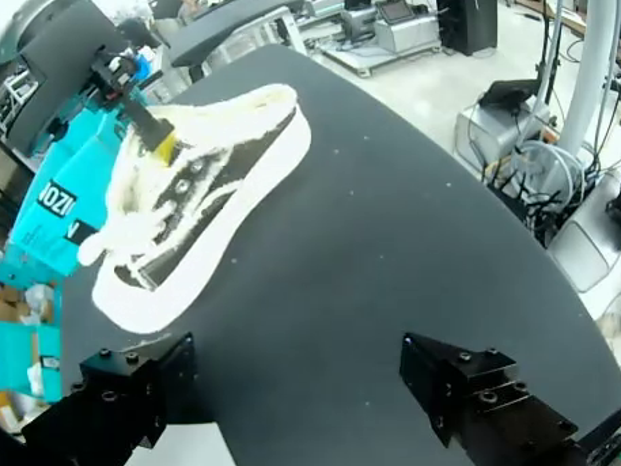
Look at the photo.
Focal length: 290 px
Question: Please verify whether the lens is less than 400 cm from the surface at x=166, y=8. Yes or no?
Answer: Yes.

Question: Please verify whether the lens is less than 10 cm from the surface at x=421, y=305. Yes or no?
Answer: No.

Question: Please verify whether the lens is less than 80 cm from the surface at x=286, y=33. Yes or no?
Answer: No.

Question: Please verify whether the lens is less than 24 cm from the surface at x=80, y=72. Yes or no?
Answer: Yes.

Question: Please verify whether the lens is less than 63 cm from the surface at x=483, y=44. Yes or no?
Answer: No.

Question: Please verify whether the lens is less than 18 cm from the surface at x=353, y=165. Yes or no?
Answer: No.

